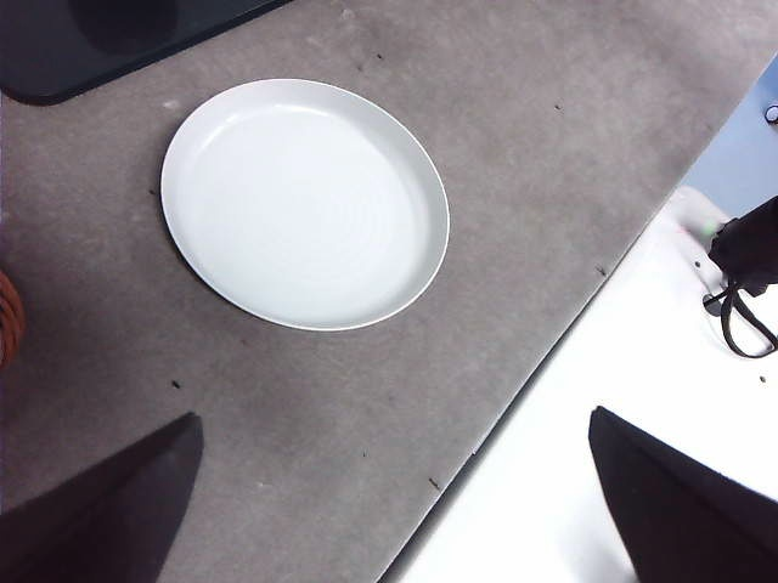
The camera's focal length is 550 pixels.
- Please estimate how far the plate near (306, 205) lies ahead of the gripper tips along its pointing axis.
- 26.3 cm from the fingertips.
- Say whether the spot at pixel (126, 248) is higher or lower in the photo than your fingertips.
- In the photo, the spot at pixel (126, 248) appears higher than the fingertips.
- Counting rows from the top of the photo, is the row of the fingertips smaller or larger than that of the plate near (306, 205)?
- The row number is larger for the fingertips.
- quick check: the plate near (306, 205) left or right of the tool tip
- Pretty sure it's left.
